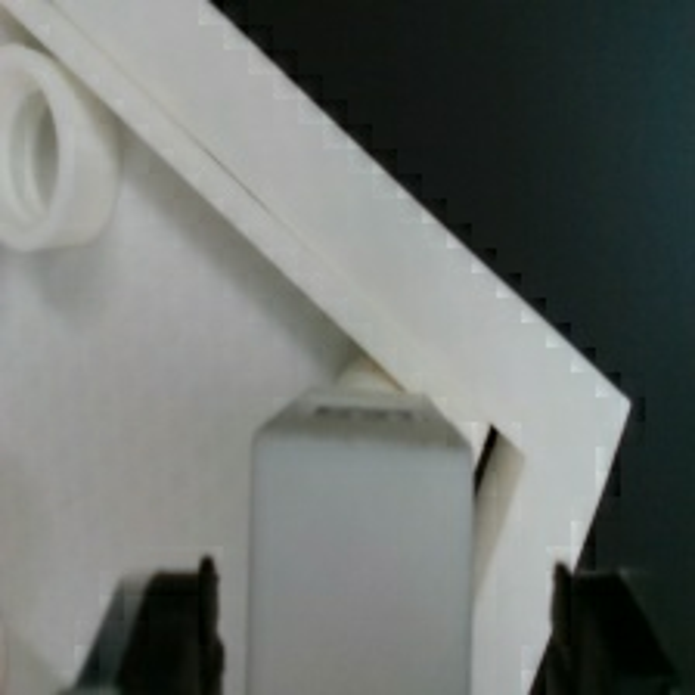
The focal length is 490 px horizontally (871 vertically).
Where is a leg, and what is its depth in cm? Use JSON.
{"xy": [364, 529], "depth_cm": 6.6}
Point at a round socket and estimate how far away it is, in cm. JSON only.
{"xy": [38, 156], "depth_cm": 15.7}
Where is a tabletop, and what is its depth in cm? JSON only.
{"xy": [587, 197], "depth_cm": 14.9}
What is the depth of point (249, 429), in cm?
16.3
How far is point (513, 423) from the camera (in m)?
0.13
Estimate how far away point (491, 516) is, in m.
0.14
